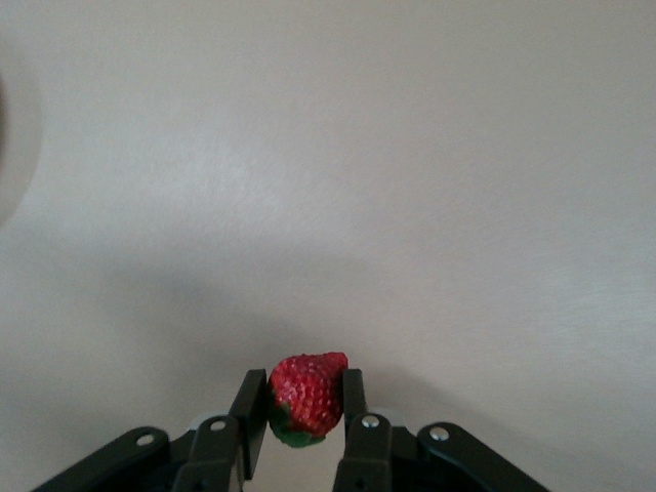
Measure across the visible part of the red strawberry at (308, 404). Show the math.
Actual size ≈ 3.2 cm
Endpoints: (308, 355), (308, 445)
Size in pixels = 445 − 355 = 90 px
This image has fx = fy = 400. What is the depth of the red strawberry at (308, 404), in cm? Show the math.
Depth = focal length × actual size / size in pixels = 400 × 3.2 / 90 = 14.2 cm
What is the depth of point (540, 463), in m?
0.194
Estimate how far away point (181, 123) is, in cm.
25.6
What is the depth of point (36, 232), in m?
0.274
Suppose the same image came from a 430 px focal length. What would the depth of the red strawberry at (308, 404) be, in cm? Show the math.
Depth = focal length × actual size / size in pixels = 430 × 3.2 / 90 = 15.3 cm
